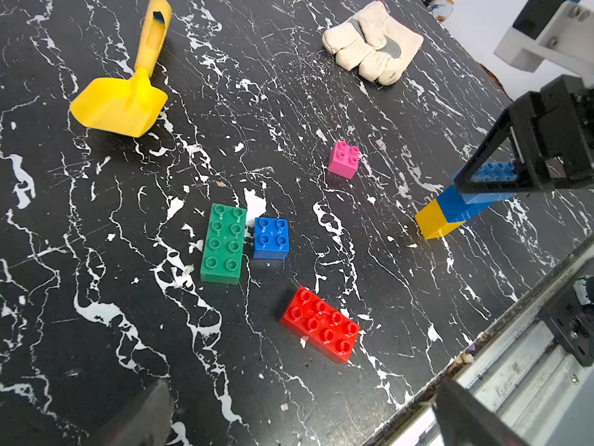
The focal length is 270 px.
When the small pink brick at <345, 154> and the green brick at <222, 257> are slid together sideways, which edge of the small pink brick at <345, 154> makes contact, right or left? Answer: left
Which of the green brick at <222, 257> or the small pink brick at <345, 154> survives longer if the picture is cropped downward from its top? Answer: the green brick
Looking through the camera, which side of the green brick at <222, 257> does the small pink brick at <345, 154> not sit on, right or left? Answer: left
